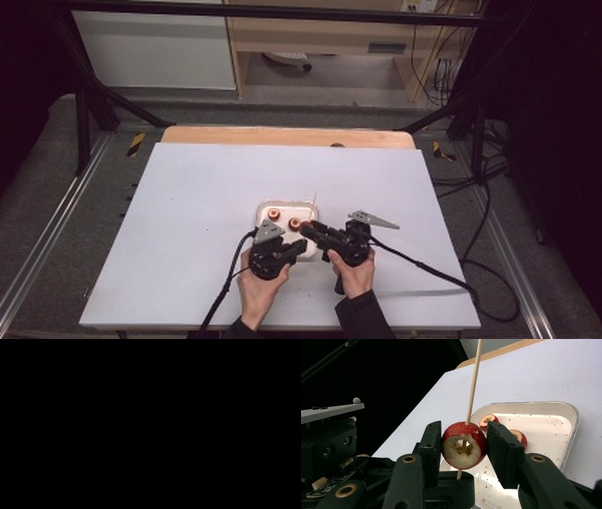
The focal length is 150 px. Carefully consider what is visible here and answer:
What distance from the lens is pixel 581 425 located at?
0.168 metres

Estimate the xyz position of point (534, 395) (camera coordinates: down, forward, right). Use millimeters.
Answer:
(-45, 241, 131)

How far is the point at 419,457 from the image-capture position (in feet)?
0.221

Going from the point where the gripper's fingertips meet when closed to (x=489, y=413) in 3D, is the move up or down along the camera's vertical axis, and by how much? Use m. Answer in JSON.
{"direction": "up", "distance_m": 0.025}

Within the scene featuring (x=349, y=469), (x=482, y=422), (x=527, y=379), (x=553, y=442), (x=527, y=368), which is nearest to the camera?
(x=349, y=469)

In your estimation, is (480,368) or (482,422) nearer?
(482,422)

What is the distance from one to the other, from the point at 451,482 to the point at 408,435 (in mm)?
335

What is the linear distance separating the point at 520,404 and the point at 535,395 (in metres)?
0.039

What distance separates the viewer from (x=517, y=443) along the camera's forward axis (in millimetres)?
69

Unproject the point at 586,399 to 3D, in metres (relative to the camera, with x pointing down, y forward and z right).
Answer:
(-0.029, 0.185, 0.163)

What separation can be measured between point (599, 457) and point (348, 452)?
22.2 centimetres

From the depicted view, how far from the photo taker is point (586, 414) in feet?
0.567

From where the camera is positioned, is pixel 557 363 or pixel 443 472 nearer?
pixel 443 472

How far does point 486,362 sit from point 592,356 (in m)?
0.253

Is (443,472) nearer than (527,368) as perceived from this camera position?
Yes

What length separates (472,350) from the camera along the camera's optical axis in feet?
5.533

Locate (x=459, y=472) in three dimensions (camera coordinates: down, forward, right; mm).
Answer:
(36, 114, 6)

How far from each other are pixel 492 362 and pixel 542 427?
28.3 centimetres

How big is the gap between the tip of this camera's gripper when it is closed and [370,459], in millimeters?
91

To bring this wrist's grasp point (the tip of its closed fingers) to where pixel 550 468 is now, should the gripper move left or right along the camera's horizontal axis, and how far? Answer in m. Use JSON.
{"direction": "right", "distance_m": 0.030}

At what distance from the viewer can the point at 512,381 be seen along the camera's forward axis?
0.303 meters

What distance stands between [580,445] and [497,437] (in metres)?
0.131

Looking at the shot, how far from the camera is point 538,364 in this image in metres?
0.288

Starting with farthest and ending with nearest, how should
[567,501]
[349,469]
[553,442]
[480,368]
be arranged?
[480,368], [553,442], [349,469], [567,501]

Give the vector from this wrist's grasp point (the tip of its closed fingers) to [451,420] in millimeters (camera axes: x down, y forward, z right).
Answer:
(-15, 229, -7)

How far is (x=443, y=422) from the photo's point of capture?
35.6cm

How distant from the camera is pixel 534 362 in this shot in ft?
0.987
